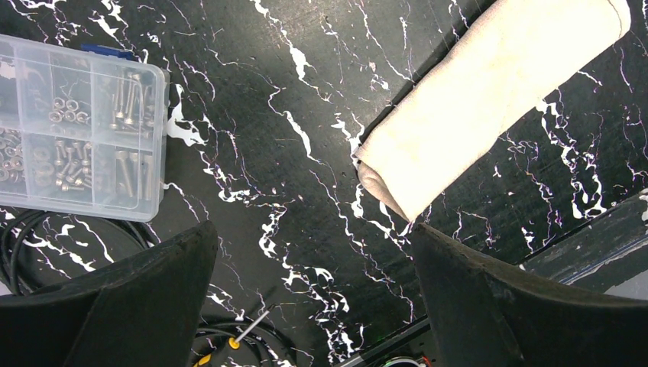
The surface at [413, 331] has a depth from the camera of 44.2 centimeters.
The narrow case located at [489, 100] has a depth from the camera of 30.1 centimeters.
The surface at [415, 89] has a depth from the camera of 30.8 centimeters.
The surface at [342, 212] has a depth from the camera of 36.1 centimeters.
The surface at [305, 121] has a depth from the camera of 32.0 centimeters.
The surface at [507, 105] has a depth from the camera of 30.4 centimeters.
